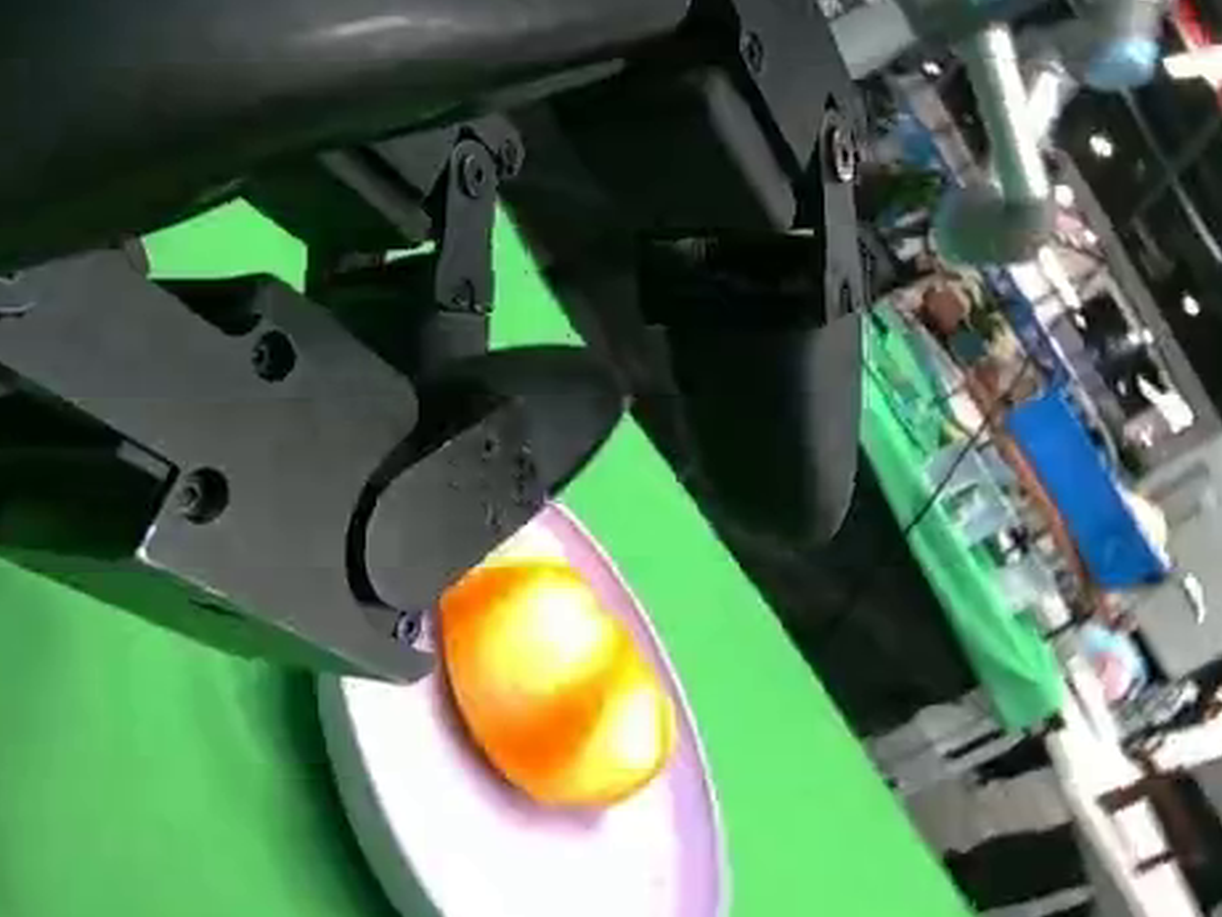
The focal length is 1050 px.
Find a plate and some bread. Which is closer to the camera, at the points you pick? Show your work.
Plate: pixel (658, 883), depth ≈ 35.4 cm
Bread: pixel (544, 685), depth ≈ 31.5 cm
Compare the depths: 31.5 < 35.4
Closer to the camera: bread
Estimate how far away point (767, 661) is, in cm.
61.9
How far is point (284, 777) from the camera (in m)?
0.253
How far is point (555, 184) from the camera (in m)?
1.098
